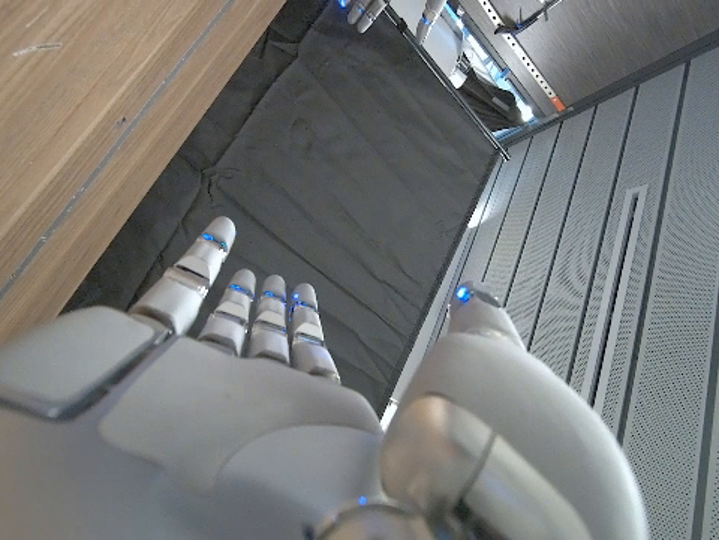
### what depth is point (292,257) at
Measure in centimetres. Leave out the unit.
89.2

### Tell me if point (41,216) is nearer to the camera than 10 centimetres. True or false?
false

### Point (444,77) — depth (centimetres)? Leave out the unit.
118.5

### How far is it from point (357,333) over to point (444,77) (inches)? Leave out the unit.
34.0

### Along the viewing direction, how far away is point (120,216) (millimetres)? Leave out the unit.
544

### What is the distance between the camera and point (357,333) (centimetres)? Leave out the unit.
101.0

